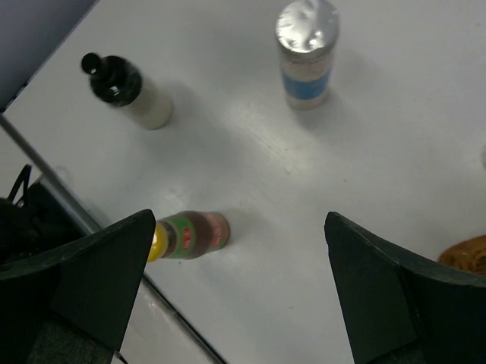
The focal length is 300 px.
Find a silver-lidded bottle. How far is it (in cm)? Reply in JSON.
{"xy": [306, 52], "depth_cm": 26.3}
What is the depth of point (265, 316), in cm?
38.5
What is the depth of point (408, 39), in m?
0.39
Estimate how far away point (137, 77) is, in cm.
35.5
